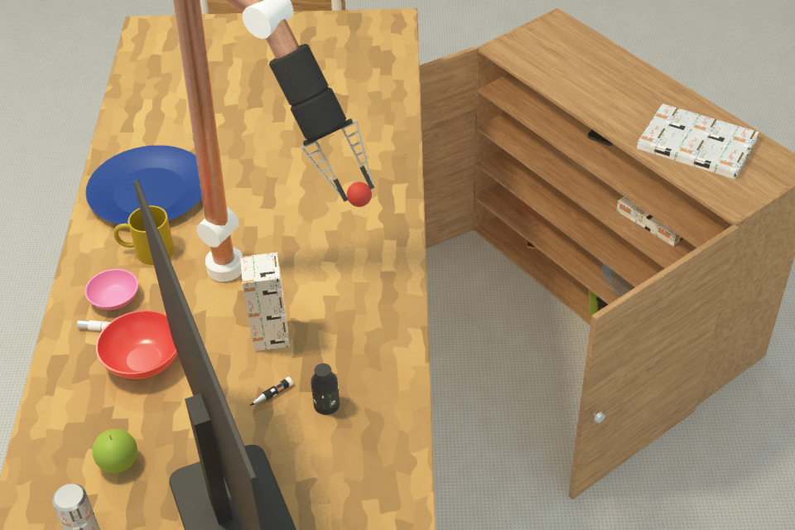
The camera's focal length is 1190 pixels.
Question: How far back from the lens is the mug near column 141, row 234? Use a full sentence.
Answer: The mug near column 141, row 234 lies at roughly 237 cm from the camera.

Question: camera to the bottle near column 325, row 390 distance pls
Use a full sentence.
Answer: The camera depth at the bottle near column 325, row 390 is 209 cm.

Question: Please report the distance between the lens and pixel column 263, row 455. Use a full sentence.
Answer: In camera coordinates, pixel column 263, row 455 has a depth of 207 cm.

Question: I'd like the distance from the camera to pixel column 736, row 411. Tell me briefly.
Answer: The camera depth at pixel column 736, row 411 is 311 cm.

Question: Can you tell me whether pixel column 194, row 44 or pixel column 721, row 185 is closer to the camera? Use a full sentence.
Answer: Comparing pixel column 194, row 44 with pixel column 721, row 185, the nearer to the camera is pixel column 194, row 44.

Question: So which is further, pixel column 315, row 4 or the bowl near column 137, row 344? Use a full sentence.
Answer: Between pixel column 315, row 4 and the bowl near column 137, row 344, the one lying at greater depth is pixel column 315, row 4.

